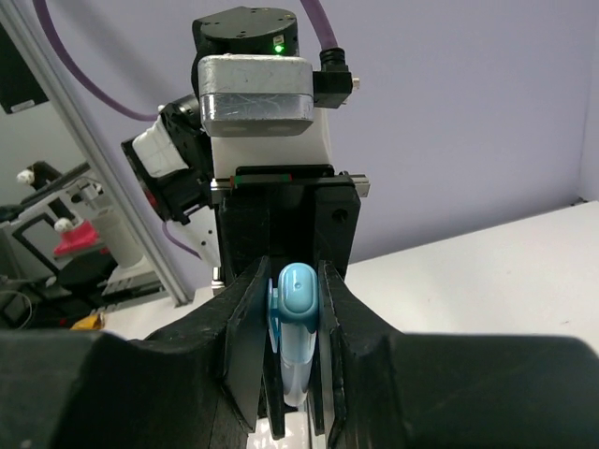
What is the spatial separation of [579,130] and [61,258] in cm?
171.5

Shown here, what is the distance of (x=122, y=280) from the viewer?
1.132 m

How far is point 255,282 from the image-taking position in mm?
115

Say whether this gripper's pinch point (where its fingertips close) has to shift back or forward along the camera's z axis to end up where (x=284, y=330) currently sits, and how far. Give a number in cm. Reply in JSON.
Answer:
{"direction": "back", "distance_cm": 2.0}

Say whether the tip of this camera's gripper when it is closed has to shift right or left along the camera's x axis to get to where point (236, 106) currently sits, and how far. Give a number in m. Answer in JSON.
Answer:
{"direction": "left", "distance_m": 0.019}

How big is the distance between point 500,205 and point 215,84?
35.84 inches

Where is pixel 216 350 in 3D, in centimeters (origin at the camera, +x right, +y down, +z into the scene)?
(-1.7, 2.4, 6.8)

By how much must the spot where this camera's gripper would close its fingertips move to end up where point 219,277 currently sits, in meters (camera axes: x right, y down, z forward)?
(-0.050, 0.016, 0.084)

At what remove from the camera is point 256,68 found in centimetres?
12.9

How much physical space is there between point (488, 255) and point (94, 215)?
3.544 feet

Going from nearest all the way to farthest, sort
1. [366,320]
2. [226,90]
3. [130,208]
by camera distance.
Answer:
[366,320] → [226,90] → [130,208]

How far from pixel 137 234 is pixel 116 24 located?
42.7cm

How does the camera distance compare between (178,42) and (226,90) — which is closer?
(226,90)

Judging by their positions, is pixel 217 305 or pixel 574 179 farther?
pixel 574 179

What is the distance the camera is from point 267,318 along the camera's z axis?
0.135 m

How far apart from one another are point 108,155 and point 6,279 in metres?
2.191

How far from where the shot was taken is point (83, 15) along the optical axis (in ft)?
2.047

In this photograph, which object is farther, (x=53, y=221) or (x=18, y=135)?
(x=18, y=135)

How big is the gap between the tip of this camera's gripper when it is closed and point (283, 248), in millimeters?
37

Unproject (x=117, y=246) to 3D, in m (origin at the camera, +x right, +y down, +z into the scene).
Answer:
(-0.603, 0.078, 1.158)

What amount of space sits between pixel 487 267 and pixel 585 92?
0.435 meters

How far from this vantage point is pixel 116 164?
763 millimetres

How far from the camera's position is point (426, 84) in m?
0.738

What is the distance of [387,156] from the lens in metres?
0.807

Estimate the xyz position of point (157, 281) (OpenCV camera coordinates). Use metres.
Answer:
(-0.436, 0.172, 1.064)

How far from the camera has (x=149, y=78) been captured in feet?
2.237

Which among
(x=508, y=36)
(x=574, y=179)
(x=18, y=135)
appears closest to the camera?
(x=508, y=36)
